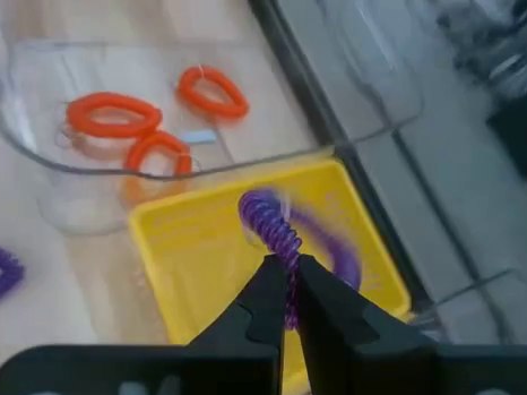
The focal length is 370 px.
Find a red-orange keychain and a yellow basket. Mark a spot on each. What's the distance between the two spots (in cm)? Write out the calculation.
Red-orange keychain: at (232, 111), depth ≈ 29.0 cm
Yellow basket: at (201, 255), depth ≈ 24.3 cm
Offset across the image ≈ 10.8 cm
Depth offset = 29.0 − 24.3 = 4.7 cm
Total distance = √(offset across the image² + depth offset²) = √(10.8² + 4.7²) = 11.8 cm
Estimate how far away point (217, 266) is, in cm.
24.5
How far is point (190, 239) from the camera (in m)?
0.229
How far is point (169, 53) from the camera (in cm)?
29.6
